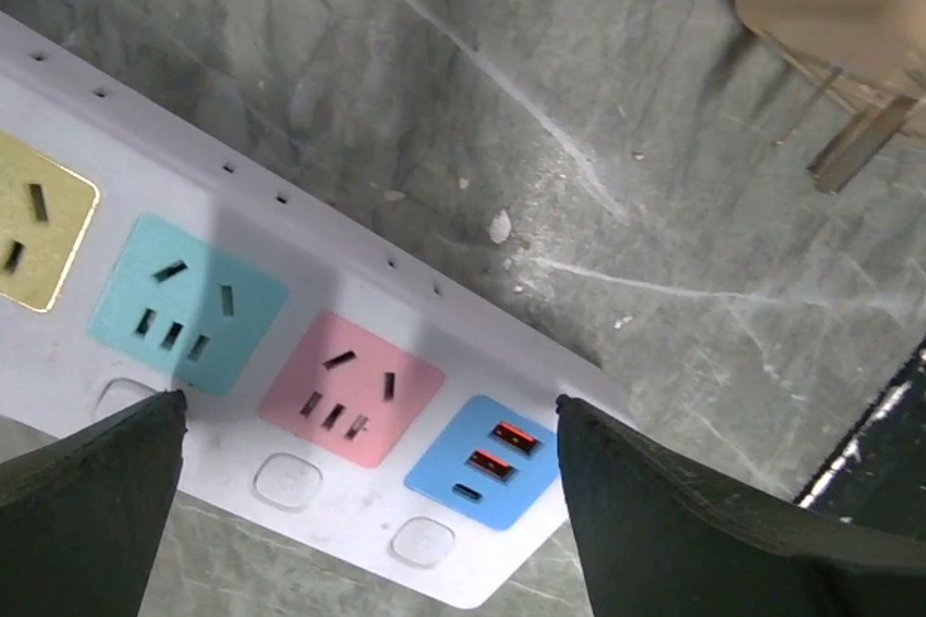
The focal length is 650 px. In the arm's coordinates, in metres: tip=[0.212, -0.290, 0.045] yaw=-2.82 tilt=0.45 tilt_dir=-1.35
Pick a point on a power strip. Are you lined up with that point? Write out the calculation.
Power strip: at (29, 244)
Going straight down, the gripper lands at: (367, 398)
Error right in the image ≈ -0.070 m
Error up in the image ≈ 0.038 m
Image right, in the arm's axes = (cos(yaw), sin(yaw)) = (cos(-2.82), sin(-2.82)) = (-0.949, -0.316)
Image up, in the arm's axes = (-sin(yaw), cos(yaw)) = (0.316, -0.949)
Move = error right × image right + error up × image up = -0.070 × (-0.949, -0.316) + 0.038 × (0.316, -0.949) = (0.078, -0.014) m
New position = tip + move = (0.212, -0.290) + (0.078, -0.014) = (0.290, -0.304) m
Length of the move = √(0.078² + (-0.014)²) = 0.079 m
Lined up (within 0.02 m)? 0.079 ≥ 0.02, so no
